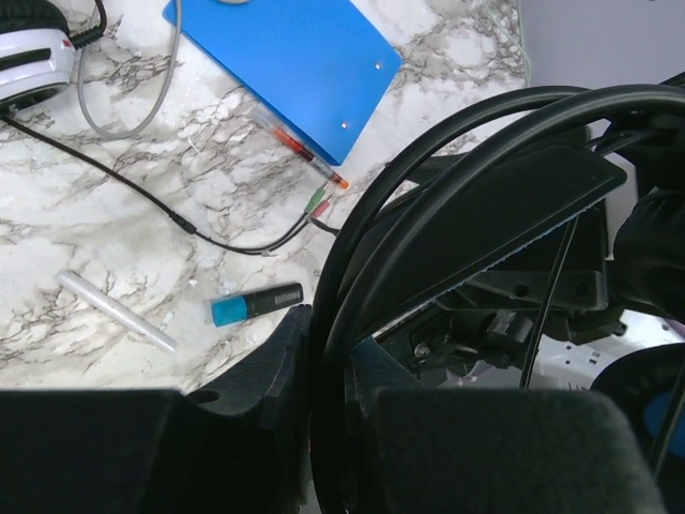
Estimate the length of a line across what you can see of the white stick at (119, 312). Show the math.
Physical size ≈ 12.4 cm
Edges: (59, 273), (175, 348)
Apparent size = √((175 - 59)² + (348 - 273)²) = 138 px
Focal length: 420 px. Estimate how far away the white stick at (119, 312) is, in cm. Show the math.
Depth = focal length × physical size / apparent size = 420 × 12.4 / 138 = 37.7 cm
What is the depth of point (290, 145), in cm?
46.5
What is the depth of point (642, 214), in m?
0.157
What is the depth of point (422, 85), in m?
0.572
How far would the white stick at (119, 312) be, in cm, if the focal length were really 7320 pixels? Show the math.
Depth = focal length × physical size / apparent size = 7320 × 12.4 / 138 = 657.7 cm
